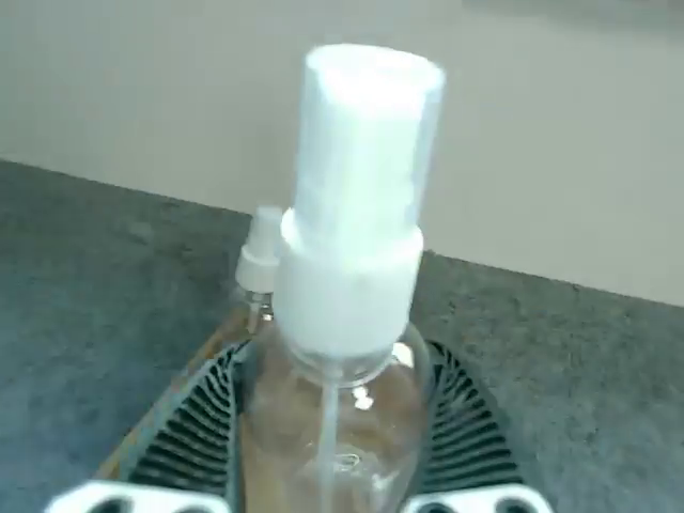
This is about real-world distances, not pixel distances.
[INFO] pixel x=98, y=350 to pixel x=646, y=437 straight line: 14.2 inches
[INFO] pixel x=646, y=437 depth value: 12.1 inches
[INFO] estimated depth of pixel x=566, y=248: 15.3 inches
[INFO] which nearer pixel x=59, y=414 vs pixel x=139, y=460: pixel x=139, y=460
